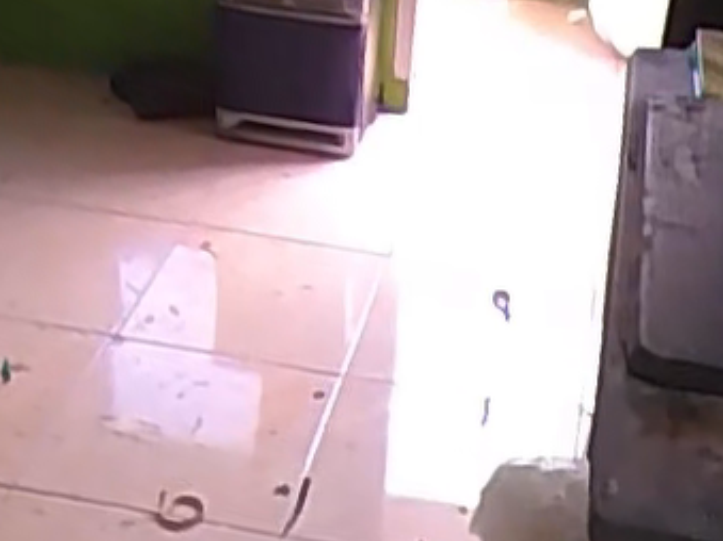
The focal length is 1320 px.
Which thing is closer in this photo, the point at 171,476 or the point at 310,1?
the point at 171,476

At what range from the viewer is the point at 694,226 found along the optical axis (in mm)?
1176

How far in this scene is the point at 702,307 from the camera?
3.518ft

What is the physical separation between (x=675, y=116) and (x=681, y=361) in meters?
0.460

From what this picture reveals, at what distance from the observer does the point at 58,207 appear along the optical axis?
2.646 m

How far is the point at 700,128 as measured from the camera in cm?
134.3

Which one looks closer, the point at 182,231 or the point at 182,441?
the point at 182,441

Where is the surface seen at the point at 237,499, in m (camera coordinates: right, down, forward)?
(-0.191, 0.354, 2.056)

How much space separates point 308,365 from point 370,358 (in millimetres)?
109

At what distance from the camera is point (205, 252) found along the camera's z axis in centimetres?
265.1

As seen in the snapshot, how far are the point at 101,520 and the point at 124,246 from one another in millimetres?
789

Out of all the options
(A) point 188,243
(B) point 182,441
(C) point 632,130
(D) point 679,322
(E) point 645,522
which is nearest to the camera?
(E) point 645,522

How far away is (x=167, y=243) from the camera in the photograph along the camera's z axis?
2697 millimetres

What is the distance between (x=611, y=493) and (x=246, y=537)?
1.153 meters

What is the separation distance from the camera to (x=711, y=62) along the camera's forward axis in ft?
4.862

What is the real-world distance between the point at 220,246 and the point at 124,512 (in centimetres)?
80.8

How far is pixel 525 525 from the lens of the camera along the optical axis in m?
1.803

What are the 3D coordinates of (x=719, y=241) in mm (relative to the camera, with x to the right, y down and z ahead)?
(318, -26, 1154)

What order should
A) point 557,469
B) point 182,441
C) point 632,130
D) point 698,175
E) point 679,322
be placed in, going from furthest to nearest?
1. point 182,441
2. point 557,469
3. point 632,130
4. point 698,175
5. point 679,322

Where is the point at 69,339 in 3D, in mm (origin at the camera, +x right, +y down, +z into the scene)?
(-519, 123, 2387)

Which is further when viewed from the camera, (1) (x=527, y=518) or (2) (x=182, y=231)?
(2) (x=182, y=231)

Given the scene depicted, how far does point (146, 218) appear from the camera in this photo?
268.5cm

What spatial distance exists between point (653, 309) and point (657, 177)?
0.196 m
